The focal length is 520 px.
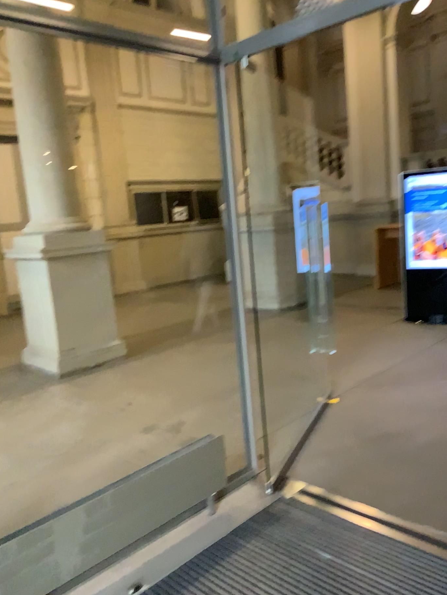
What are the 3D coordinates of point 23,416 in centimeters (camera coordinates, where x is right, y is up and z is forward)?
(-164, -98, 429)

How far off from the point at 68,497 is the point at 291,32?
2.72 m

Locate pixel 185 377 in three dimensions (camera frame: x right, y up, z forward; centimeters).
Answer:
(-35, -75, 486)

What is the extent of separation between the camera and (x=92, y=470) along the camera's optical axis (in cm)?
327

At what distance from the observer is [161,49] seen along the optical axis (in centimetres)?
244

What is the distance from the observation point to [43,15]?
6.60ft

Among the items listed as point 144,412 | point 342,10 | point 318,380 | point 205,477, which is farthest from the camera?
point 318,380

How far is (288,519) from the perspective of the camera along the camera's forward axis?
102 inches

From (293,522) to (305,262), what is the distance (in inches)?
77.7

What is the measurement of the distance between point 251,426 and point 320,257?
1414 millimetres

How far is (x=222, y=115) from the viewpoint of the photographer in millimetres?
2769

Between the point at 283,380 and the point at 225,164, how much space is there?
2403 millimetres

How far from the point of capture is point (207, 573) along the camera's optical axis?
2232 mm

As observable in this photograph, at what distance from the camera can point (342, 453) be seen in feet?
10.5

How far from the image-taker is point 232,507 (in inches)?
107

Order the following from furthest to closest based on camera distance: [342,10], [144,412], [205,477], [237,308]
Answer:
[144,412] > [237,308] > [205,477] > [342,10]

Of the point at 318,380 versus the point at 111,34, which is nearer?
the point at 111,34

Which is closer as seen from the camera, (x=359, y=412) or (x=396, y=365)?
(x=359, y=412)

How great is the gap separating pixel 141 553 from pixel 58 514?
1.72 feet

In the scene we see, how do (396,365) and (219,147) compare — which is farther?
(396,365)

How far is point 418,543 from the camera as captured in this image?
232 cm

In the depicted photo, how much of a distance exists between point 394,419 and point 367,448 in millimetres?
494

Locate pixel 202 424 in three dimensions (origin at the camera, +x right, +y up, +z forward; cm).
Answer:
(-15, -93, 384)
